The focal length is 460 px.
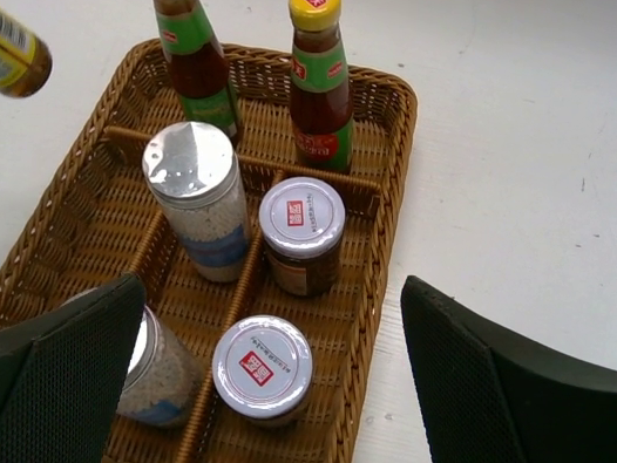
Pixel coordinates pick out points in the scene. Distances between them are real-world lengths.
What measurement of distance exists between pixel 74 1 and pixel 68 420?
64.5cm

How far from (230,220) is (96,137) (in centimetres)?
18.8

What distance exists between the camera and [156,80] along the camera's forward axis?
0.49 metres

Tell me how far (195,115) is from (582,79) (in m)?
0.42

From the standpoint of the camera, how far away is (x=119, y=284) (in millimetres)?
131

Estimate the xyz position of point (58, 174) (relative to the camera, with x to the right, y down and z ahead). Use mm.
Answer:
(-219, -50, 391)

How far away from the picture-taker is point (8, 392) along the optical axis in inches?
3.05

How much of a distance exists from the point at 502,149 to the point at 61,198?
42.3 centimetres

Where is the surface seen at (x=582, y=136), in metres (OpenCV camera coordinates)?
(0.282, -0.098, 0.481)

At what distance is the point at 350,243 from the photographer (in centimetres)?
42.2

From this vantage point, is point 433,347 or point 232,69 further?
point 232,69

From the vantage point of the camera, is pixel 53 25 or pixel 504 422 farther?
pixel 53 25

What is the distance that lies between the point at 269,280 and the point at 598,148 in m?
0.36

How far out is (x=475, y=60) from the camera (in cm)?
53.1

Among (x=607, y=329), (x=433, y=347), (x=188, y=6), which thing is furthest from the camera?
(x=607, y=329)

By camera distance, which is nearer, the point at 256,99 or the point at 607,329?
the point at 607,329

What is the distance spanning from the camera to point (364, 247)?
421 millimetres

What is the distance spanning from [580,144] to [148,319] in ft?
1.49

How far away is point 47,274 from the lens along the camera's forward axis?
15.23 inches

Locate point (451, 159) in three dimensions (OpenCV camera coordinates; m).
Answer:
(0.143, -0.072, 0.469)

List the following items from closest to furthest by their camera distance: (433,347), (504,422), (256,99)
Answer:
(504,422), (433,347), (256,99)

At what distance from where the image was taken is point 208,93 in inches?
15.30

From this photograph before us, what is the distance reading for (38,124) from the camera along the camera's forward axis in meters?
0.49
